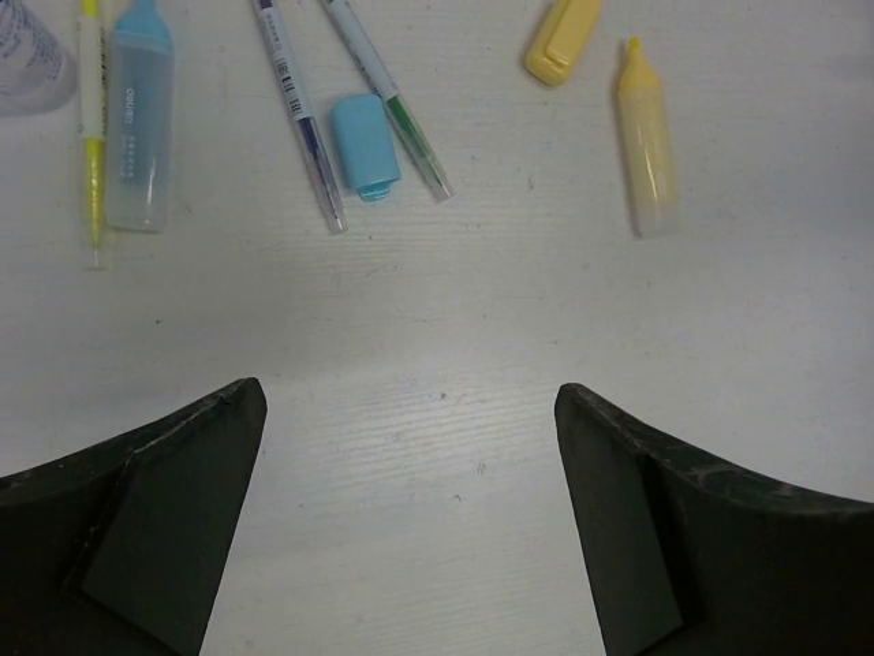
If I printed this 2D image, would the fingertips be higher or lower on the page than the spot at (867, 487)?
Higher.
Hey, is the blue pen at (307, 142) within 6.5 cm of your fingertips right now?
No.
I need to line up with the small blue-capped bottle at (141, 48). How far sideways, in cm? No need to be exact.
Left by 11 cm.
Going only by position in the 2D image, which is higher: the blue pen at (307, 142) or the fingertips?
The blue pen at (307, 142).
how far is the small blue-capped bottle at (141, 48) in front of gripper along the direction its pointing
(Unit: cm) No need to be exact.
15 cm.
